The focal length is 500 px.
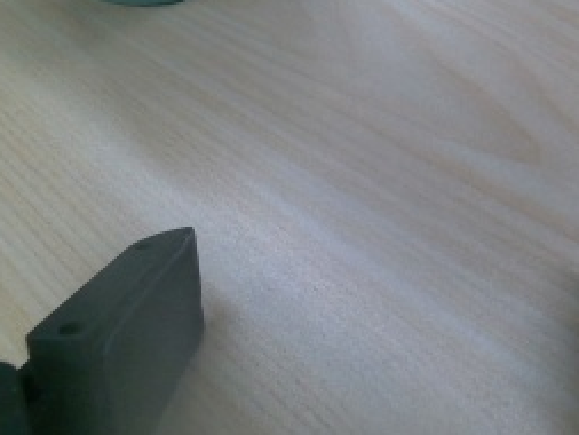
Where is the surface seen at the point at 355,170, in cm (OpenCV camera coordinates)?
(1.7, -1.1, 12.1)

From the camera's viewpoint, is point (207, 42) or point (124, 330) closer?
point (124, 330)

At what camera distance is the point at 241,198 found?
12.2cm

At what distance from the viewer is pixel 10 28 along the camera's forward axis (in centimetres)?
16.2

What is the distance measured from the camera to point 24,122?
0.142 meters

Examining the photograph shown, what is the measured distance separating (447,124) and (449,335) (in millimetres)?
55

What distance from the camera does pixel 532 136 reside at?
0.392 ft

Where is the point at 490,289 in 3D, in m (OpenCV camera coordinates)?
(0.044, 0.016, 0.103)

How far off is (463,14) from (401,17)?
18 millimetres

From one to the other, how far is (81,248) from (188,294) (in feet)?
0.143

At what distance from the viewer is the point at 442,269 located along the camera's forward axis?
0.349ft

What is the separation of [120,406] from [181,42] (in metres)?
0.112

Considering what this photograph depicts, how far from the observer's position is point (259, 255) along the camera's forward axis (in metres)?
0.114

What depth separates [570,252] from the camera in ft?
0.340

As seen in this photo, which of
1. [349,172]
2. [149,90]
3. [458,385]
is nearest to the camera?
[458,385]

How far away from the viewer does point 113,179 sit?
12.9 cm

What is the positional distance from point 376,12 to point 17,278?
118mm

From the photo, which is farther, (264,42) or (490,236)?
(264,42)

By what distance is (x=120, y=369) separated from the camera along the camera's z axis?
68 millimetres

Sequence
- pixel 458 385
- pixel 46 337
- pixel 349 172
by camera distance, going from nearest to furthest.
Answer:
pixel 46 337 < pixel 458 385 < pixel 349 172

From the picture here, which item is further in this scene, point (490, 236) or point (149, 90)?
point (149, 90)

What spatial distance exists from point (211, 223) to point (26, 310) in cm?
4.3

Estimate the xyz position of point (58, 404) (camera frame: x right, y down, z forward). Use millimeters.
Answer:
(-28, 23, 65)
